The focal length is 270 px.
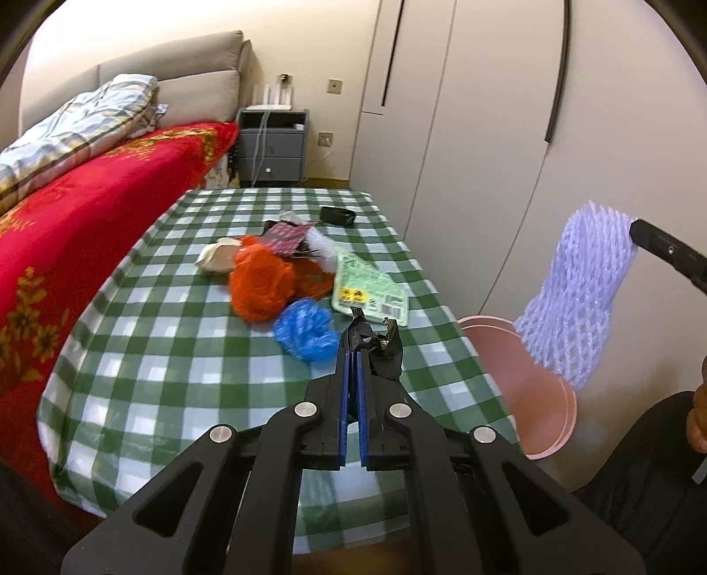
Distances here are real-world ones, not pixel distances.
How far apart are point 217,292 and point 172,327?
0.075 meters

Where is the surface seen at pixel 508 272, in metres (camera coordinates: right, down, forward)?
(0.303, -0.032, 0.471)

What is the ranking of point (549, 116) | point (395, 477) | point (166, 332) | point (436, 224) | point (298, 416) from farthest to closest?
point (436, 224)
point (549, 116)
point (166, 332)
point (395, 477)
point (298, 416)

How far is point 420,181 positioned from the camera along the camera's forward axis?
0.790 m

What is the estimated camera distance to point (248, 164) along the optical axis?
1116 millimetres

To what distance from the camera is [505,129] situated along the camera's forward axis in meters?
0.422

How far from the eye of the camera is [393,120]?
0.936 meters

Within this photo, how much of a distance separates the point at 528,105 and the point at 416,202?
502 mm

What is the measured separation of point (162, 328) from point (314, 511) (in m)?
0.240

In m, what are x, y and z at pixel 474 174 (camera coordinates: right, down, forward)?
(0.280, -0.264, 0.544)

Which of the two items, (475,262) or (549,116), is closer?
(549,116)

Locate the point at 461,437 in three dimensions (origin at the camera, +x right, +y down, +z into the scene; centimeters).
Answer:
(3.1, 4.3, 6.6)

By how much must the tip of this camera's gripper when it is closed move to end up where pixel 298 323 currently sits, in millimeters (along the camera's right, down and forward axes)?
(-52, -3, 120)

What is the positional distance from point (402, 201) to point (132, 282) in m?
0.850

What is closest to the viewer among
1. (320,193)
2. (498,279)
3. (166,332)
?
(166,332)

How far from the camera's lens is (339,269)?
1.005ft

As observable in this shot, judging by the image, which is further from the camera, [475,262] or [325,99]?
[325,99]

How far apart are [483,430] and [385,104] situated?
1.268 m

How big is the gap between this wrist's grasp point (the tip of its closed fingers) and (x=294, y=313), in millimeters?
139

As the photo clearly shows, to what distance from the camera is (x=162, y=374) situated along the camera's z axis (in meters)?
0.204

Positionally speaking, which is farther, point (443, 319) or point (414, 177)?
point (414, 177)

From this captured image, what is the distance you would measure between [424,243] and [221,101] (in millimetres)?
1108

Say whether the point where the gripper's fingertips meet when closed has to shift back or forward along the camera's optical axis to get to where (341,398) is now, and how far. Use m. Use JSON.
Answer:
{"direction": "back", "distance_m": 0.049}

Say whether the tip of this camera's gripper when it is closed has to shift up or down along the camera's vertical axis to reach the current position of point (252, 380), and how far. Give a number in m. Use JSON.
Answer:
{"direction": "down", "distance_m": 0.049}

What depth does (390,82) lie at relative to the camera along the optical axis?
36.15 inches

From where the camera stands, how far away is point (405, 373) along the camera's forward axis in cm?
25.9

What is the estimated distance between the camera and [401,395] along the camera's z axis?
0.085 metres
